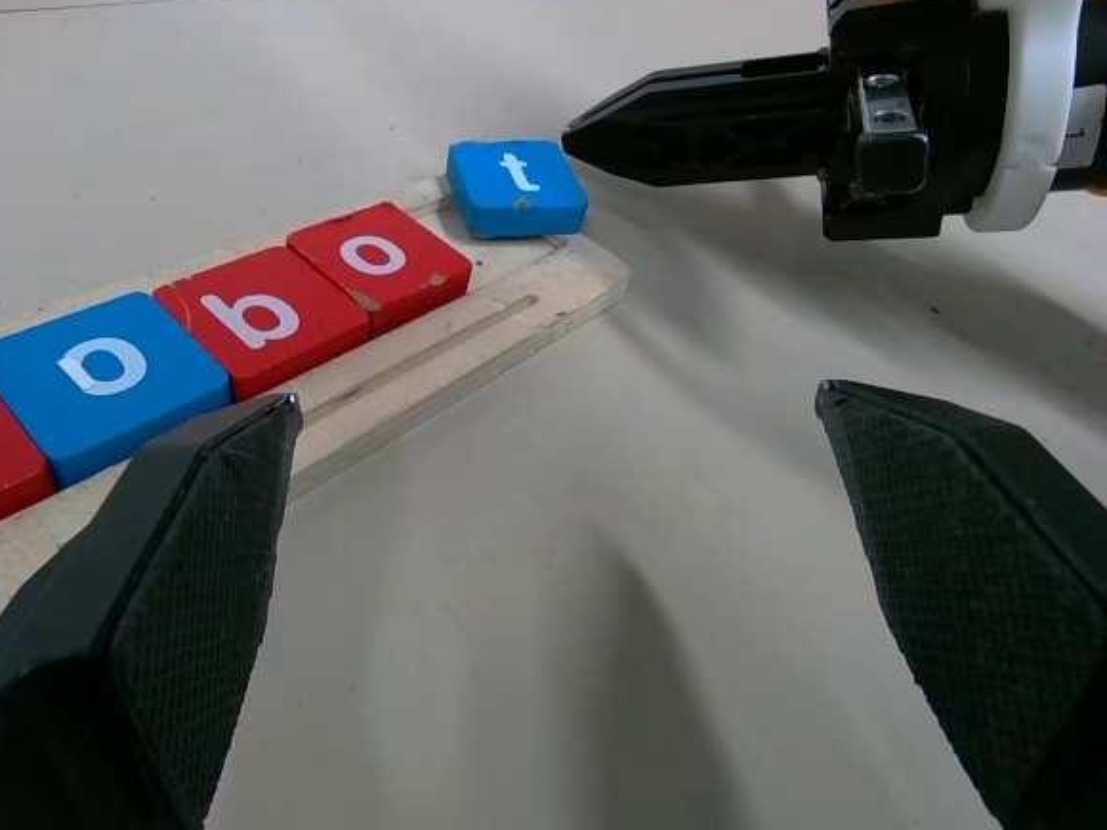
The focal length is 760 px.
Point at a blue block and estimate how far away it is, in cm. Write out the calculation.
Pixel: (111, 373)
Edges: (19, 421), (183, 332)
Apparent size = √((183 - 19)² + (421 - 332)²) = 187 px
Physical size ≈ 3.2 cm
Distance from the camera = focal length × physical size / apparent size = 760 × 3.2 / 187 = 13.0 cm
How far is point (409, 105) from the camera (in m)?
0.27
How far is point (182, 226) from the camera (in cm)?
19.4
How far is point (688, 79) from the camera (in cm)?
19.9
